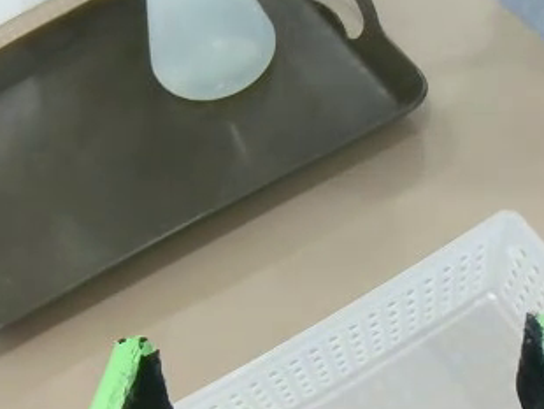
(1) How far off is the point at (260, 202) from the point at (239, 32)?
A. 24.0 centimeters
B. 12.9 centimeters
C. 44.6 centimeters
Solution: B.
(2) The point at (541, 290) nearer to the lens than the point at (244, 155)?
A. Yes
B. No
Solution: A.
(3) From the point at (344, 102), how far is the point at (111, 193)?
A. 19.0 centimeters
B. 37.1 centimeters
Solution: A.
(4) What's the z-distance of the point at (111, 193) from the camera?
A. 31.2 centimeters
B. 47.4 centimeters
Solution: B.
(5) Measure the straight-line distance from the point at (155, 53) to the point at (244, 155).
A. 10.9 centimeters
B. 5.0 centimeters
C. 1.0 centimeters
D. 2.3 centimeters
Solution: A.
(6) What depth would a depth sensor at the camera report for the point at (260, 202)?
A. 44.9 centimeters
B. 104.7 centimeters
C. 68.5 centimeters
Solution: A.
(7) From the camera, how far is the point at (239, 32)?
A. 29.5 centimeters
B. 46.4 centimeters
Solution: B.
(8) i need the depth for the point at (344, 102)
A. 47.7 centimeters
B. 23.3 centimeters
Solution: A.
